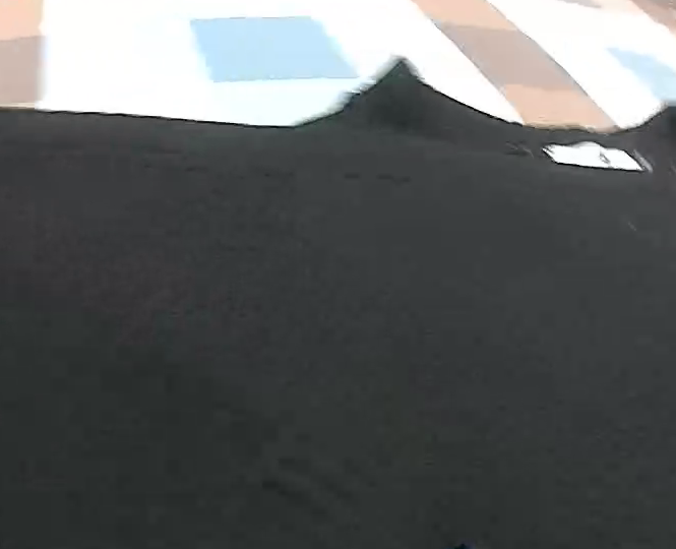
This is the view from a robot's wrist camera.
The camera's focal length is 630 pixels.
The checked table located at (260, 19) appears at a camera distance of 0.279 meters.
Going straight from point (378, 374) to the checked table located at (260, 19) covers 0.206 meters.
Measured from the camera, point (51, 162) is 0.145 meters away.
Looking at point (141, 374) and point (487, 235), the one further back is point (487, 235).
In camera coordinates, point (442, 355) has a depth of 0.140 meters.
